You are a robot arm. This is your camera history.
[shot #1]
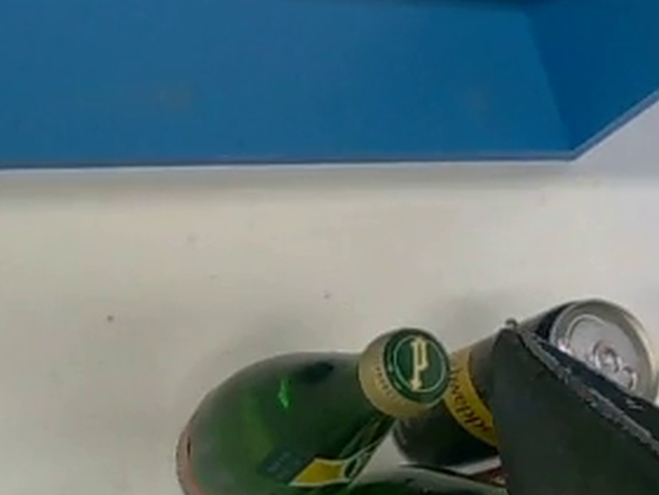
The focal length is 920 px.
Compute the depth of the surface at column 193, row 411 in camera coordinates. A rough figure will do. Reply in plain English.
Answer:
45 cm or so.
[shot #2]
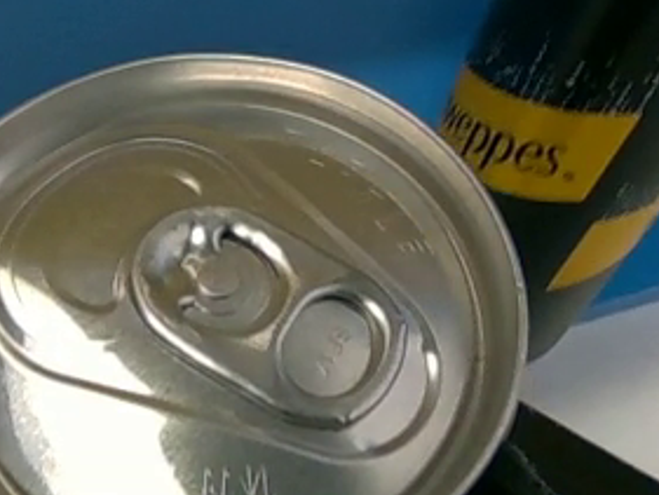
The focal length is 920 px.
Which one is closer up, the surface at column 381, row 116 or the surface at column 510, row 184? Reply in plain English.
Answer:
The surface at column 381, row 116 is in front.
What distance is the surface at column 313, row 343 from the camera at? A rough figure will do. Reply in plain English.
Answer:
Roughly 8 cm.
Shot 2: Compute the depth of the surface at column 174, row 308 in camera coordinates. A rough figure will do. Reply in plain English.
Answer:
That's 9 cm.
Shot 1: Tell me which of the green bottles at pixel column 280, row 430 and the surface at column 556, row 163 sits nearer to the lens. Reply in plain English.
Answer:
It's the green bottles at pixel column 280, row 430.
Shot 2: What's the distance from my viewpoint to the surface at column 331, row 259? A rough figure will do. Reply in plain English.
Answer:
Maybe 9 cm.
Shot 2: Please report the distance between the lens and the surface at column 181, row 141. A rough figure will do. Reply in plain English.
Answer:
10 cm or so.
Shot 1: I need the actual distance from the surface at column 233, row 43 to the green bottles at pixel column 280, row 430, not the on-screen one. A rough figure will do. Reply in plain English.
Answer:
Looks like 27 cm.
